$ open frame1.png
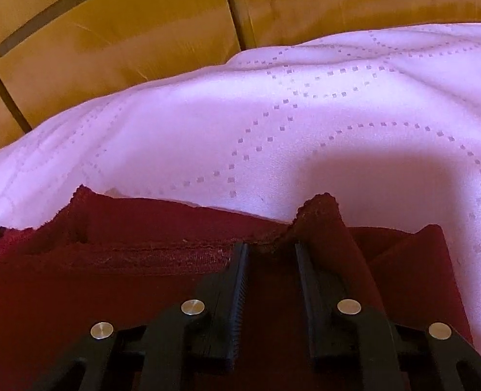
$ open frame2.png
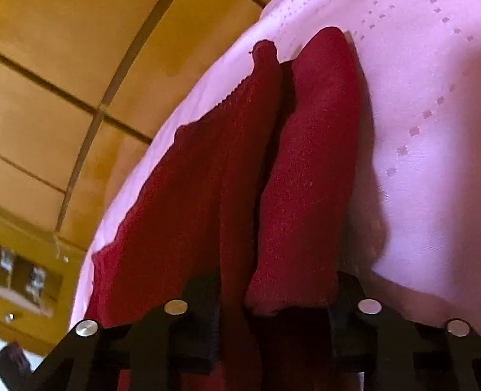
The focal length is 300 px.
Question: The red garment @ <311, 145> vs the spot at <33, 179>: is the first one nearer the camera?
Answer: yes

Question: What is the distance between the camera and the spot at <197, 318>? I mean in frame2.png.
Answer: Roughly 0.083 m.

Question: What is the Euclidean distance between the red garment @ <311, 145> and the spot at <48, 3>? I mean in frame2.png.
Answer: I get 0.533 m.

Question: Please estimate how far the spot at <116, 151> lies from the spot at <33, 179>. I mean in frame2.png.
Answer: ~0.369 m

